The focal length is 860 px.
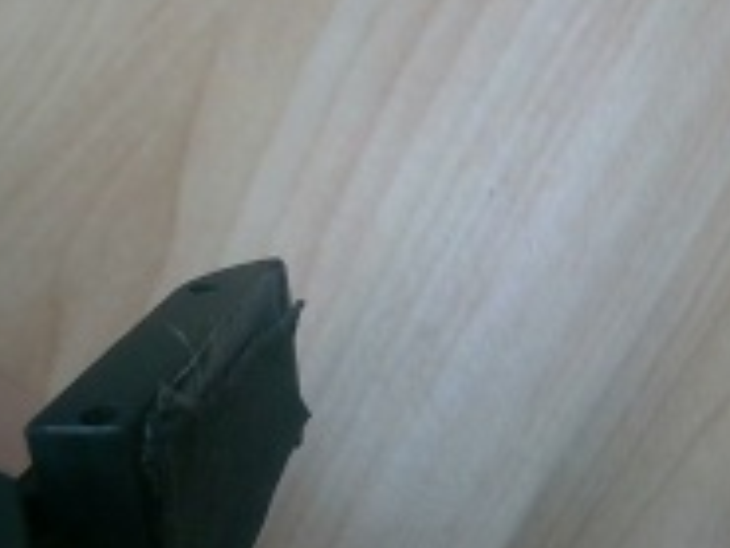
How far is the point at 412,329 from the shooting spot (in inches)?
5.94

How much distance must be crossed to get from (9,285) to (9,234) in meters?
0.01

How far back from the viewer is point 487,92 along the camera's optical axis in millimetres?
167

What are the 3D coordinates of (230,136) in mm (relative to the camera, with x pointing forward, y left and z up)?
(186, 26, 28)

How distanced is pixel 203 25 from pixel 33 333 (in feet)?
0.25

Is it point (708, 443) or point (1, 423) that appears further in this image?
point (1, 423)

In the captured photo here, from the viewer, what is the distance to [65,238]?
0.19m

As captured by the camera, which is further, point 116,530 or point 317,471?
point 317,471

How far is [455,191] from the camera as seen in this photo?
160 millimetres

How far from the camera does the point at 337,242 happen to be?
0.17 m

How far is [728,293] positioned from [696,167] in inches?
0.97

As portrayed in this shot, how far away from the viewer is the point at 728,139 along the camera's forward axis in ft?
0.47

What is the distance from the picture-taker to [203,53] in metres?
0.20

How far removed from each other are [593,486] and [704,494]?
0.056ft

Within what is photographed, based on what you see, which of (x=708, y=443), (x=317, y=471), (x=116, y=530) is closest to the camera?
(x=116, y=530)

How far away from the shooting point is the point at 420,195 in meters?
0.16

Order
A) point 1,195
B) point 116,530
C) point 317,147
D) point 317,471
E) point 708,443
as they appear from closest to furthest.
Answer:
point 116,530 < point 708,443 < point 317,471 < point 317,147 < point 1,195

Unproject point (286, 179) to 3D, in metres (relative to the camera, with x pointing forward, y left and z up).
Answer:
(0.175, 0.014, 0.018)

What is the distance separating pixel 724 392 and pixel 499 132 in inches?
2.57

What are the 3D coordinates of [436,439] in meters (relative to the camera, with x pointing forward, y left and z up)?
(0.141, -0.012, -0.027)

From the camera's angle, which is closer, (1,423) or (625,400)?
(625,400)

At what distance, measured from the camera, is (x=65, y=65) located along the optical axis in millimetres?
215
